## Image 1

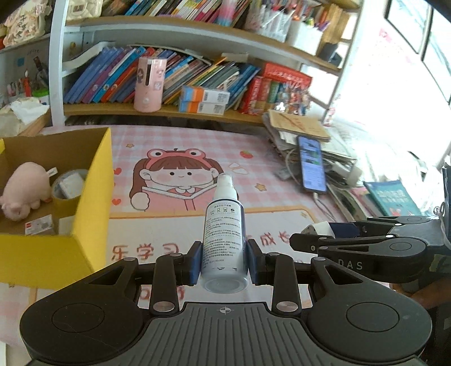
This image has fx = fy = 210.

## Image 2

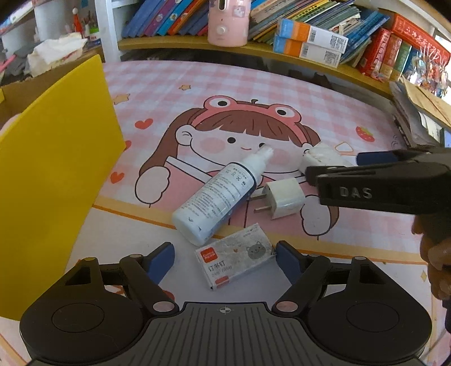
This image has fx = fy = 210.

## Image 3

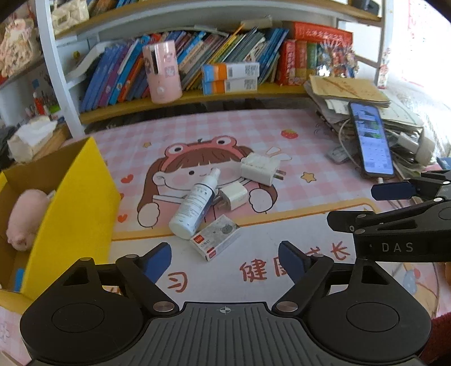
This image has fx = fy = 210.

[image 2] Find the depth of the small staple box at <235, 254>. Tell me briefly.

Depth: 14.7 centimetres.

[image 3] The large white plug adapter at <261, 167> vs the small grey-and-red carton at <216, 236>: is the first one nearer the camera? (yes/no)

No.

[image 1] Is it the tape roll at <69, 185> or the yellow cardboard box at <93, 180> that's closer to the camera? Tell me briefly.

It's the yellow cardboard box.

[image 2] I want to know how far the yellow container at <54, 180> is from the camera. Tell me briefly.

It's about 11.9 centimetres away.

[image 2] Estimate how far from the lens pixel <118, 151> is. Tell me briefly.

The depth is 20.8 centimetres.

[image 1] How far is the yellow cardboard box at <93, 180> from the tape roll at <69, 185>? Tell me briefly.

12.0 centimetres

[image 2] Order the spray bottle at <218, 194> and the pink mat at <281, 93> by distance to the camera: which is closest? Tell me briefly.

The spray bottle is nearer the lens.

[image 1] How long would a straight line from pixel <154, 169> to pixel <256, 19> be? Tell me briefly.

Roughly 50.8 centimetres.

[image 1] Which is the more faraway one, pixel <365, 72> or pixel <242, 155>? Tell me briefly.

Pixel <365, 72>, it's more distant.

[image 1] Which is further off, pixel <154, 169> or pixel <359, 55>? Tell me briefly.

Pixel <359, 55> is farther.

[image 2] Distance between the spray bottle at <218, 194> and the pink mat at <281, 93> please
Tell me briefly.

Around 25.6 centimetres.

